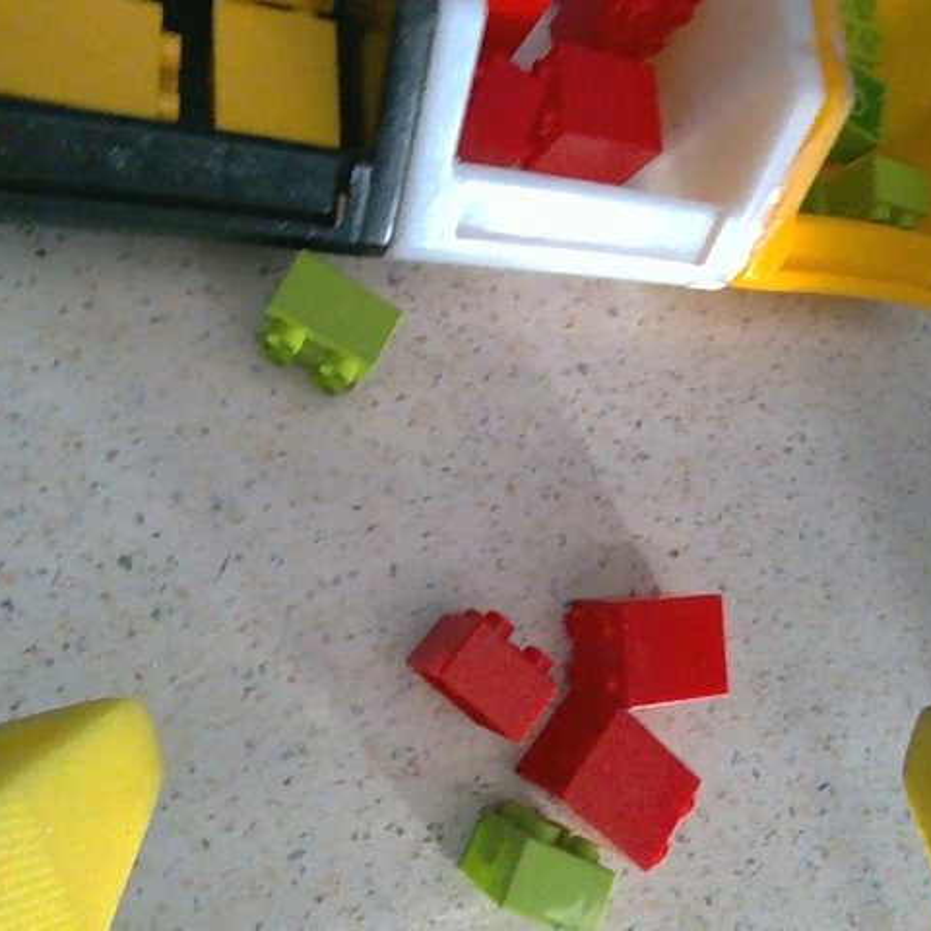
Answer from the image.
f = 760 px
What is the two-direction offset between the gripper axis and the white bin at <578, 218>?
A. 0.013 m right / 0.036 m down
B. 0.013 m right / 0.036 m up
B.
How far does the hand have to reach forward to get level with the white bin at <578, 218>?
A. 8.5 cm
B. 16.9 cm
B.
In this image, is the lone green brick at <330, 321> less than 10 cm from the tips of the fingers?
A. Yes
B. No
B.
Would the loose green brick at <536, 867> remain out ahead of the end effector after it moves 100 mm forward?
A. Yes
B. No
B.
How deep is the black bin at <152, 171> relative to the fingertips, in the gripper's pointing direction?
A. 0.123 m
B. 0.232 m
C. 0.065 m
A.
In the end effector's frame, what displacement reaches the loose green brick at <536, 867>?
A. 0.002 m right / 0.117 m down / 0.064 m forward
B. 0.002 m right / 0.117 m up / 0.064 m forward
A.
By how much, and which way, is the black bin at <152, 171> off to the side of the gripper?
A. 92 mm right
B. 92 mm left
B.
